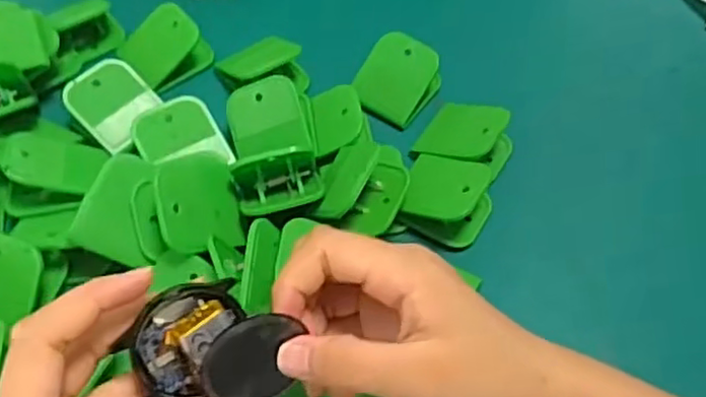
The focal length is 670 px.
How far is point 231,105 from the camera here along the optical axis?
1.366ft

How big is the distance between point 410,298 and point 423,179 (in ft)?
0.50

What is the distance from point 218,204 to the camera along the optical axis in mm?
374

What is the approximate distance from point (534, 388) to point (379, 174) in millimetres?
160

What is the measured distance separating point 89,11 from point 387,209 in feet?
0.86

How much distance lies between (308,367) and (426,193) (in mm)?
160

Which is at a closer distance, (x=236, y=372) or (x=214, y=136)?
(x=236, y=372)

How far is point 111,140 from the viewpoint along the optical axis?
42.3 centimetres

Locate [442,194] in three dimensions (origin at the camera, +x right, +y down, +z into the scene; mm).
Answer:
(52, -2, 383)

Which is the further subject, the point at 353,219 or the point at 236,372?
the point at 353,219

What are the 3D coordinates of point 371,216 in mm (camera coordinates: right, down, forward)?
(11, 10, 373)

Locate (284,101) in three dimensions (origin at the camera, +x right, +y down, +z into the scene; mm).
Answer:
(-41, -59, 408)

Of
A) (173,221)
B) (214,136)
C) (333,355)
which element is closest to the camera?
(333,355)

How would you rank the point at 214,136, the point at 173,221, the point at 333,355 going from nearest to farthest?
the point at 333,355 → the point at 173,221 → the point at 214,136

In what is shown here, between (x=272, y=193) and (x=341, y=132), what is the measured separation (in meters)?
0.06

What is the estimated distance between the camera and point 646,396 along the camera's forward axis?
278mm

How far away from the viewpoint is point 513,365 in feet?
0.84

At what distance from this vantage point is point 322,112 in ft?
1.39

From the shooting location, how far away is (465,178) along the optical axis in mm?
386

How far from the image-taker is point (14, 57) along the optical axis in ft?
1.39

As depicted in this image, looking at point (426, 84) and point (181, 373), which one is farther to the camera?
point (426, 84)

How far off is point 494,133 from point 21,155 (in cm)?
27.0

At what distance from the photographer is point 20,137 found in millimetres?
401
